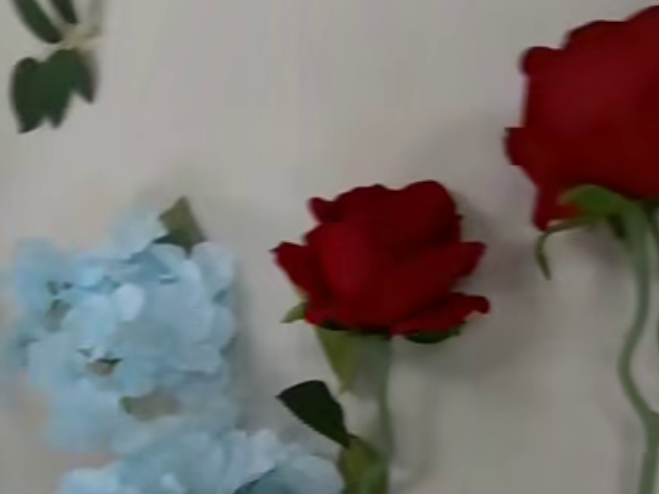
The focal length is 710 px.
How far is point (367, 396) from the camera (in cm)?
37.6
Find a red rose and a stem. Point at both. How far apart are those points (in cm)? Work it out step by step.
Red rose: pixel (650, 105), depth ≈ 22.4 cm
Stem: pixel (636, 227), depth ≈ 25.3 cm
Offset in the image plane ≈ 3.5 cm
Depth offset = 25.3 − 22.4 = 2.9 cm
Distance = √(offset in the image plane² + depth offset²) = √(3.5² + 2.9²) = 4.5 cm
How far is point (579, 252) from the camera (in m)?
0.299
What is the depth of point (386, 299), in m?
0.293
